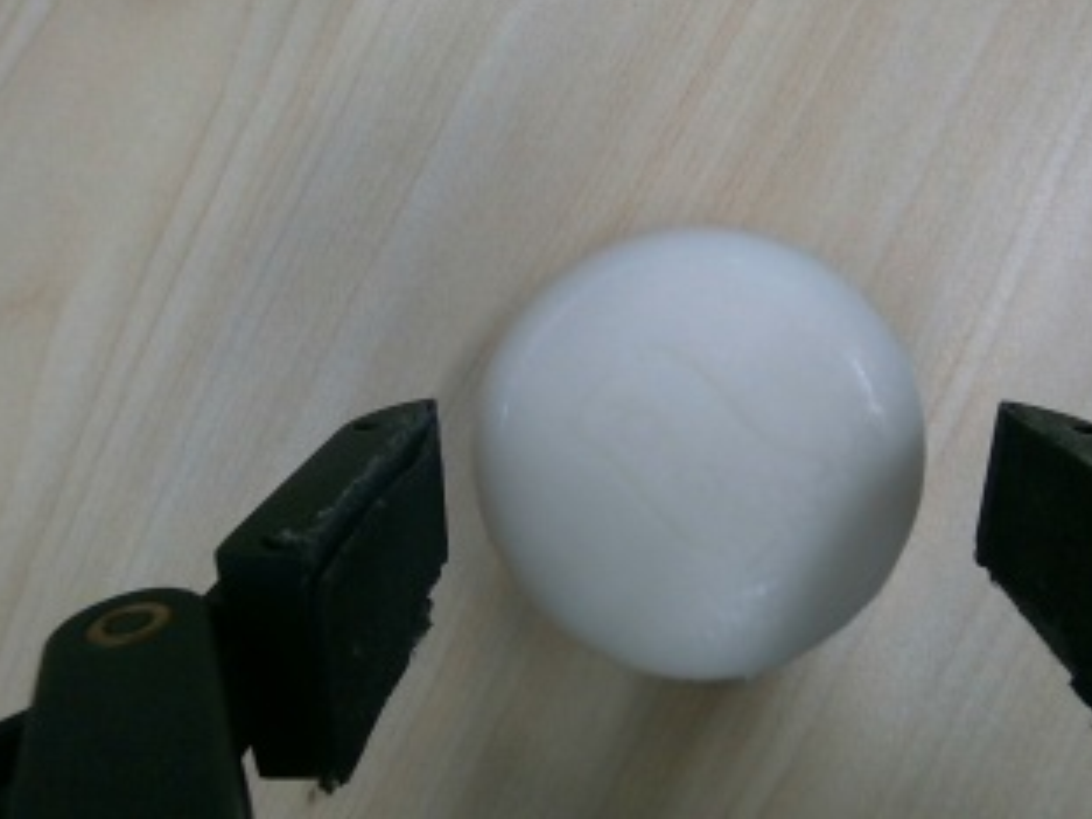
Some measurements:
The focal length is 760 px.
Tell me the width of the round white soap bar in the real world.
approximately 6.1 centimeters
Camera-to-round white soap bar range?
approximately 10.1 centimeters
